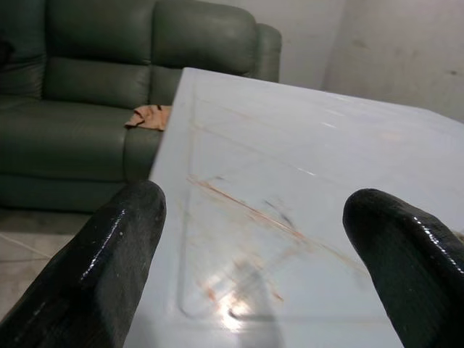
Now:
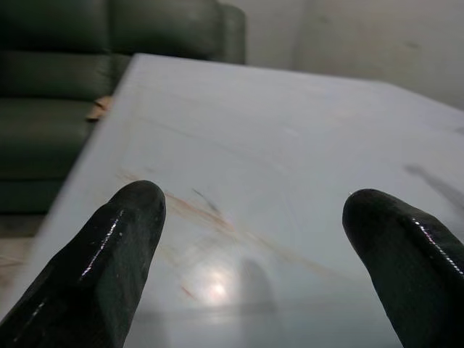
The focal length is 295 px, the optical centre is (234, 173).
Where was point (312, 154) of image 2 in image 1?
[366, 174]
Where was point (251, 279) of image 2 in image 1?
[335, 290]
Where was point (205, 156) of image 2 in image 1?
[267, 169]
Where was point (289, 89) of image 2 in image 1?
[331, 110]
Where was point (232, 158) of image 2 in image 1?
[292, 173]
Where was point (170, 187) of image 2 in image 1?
[242, 196]
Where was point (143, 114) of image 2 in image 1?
[202, 125]
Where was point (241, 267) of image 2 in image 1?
[323, 278]
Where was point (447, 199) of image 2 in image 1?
out of view
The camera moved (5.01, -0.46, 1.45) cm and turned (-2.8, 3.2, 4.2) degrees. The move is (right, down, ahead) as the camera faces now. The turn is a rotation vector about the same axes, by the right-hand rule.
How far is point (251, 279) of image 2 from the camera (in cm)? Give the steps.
Same point in image 1: (335, 290)
Lens distortion: small
With the camera's turn undone = (335, 290) rotated by (2.8, -3.2, -4.2) degrees = (323, 265)
Parallax in x = 323 - 251 = 72 px
Pixels from centre = 323 - 234 = 89 px
Depth = (focal length × move right - pixels from centre × move ahead) / parallax = (295 × 5.01 - 89 × 1.45) / 72 = (1477.95 - 129.05) / 72 = 1348.9 / 72 = 18.7 cm
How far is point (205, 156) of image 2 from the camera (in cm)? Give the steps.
Same point in image 1: (267, 169)
Lens distortion: small
With the camera's turn undone = (267, 169) rotated by (2.8, -3.2, -4.2) degrees = (250, 153)
Parallax in x = 250 - 205 = 45 px
Pixels from centre = 250 - 234 = 16 px
Depth = (focal length × move right - pixels from centre × move ahead) / parallax = (295 × 5.01 - 16 × 1.45) / 45 = (1477.95 - 23.2) / 45 = 1454.75 / 45 = 32.3 cm
